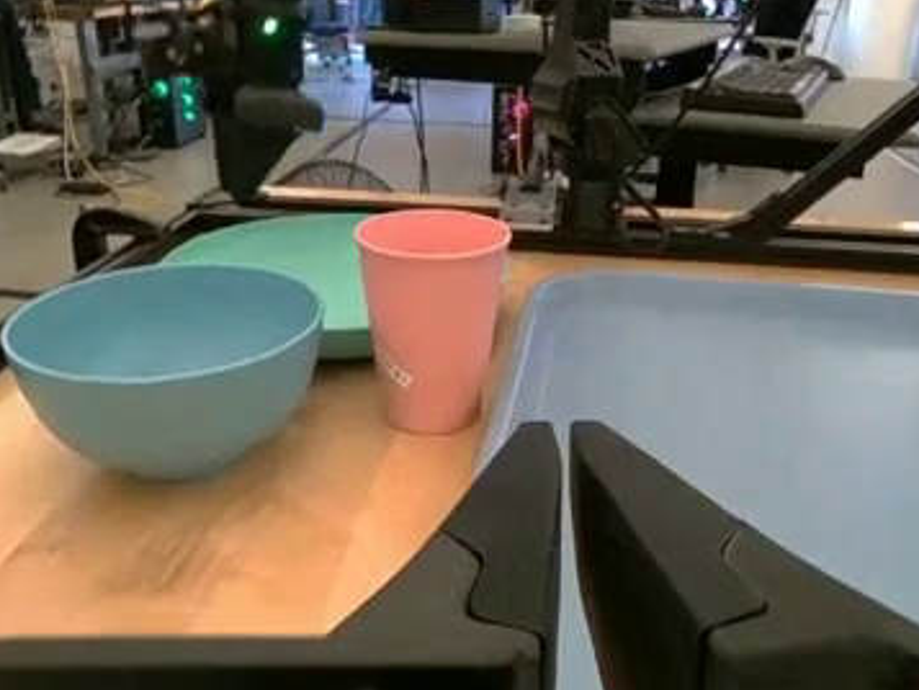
left or right for the cup at 423,289
Return JSON.
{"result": "left"}

Would the gripper still be short of the cup at 423,289 after advancing 8 inches in the direction it points? Return JSON.
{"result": true}

